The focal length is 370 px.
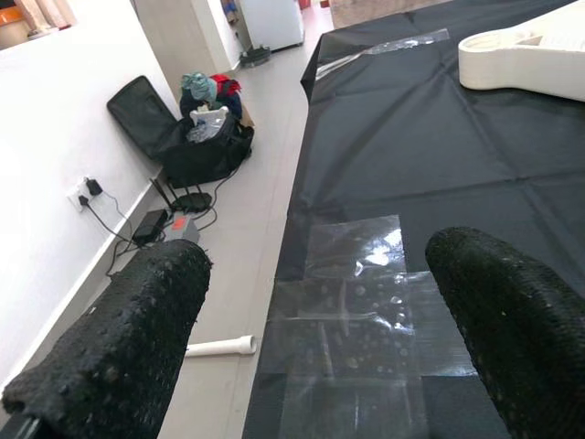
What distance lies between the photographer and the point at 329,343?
17.6 centimetres

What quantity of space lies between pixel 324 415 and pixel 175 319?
97 millimetres

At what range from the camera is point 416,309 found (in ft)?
0.590

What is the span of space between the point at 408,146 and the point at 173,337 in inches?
10.17

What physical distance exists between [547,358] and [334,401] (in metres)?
0.108

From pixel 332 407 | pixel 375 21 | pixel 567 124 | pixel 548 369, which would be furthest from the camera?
pixel 375 21

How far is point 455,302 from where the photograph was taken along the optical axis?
89 mm

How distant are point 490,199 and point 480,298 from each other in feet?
0.549

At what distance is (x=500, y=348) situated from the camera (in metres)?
0.072

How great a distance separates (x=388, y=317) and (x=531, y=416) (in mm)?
116

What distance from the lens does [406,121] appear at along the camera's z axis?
330 millimetres

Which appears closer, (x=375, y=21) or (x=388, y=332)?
(x=388, y=332)

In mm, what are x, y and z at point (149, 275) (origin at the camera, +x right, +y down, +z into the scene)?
(-29, 12, 75)

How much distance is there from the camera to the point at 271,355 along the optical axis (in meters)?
0.180

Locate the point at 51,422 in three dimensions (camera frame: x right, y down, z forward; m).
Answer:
(-0.033, 0.028, 0.051)

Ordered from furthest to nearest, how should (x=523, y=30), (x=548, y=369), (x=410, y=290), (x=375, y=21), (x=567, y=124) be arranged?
1. (x=375, y=21)
2. (x=523, y=30)
3. (x=567, y=124)
4. (x=410, y=290)
5. (x=548, y=369)

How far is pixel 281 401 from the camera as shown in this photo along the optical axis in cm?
15.8

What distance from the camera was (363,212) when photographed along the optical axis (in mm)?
247

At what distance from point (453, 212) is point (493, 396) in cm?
16.2

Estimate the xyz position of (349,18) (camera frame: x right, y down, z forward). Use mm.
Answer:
(158, -582, 1080)

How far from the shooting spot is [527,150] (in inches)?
9.88

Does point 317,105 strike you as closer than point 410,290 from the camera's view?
No

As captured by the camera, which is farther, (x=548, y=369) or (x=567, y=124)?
(x=567, y=124)
